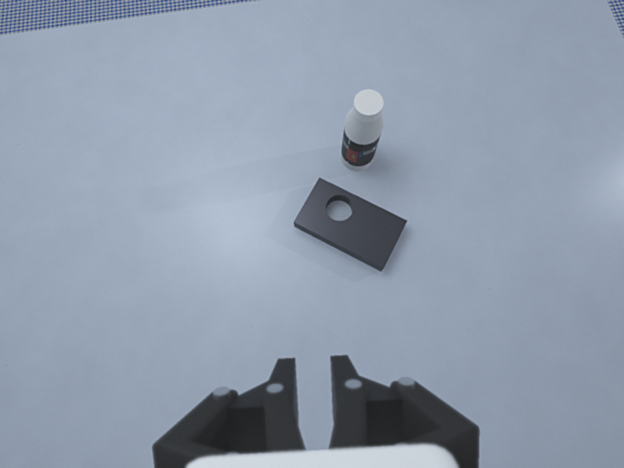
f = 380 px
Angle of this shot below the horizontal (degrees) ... 75
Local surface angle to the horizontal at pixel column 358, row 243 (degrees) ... 0
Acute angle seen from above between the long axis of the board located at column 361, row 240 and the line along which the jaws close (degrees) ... 31
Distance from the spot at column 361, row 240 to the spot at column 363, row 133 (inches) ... 4.8
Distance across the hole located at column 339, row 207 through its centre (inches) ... 1.3
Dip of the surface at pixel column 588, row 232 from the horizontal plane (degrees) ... 0
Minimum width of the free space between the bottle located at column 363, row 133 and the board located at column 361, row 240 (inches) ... 1.4
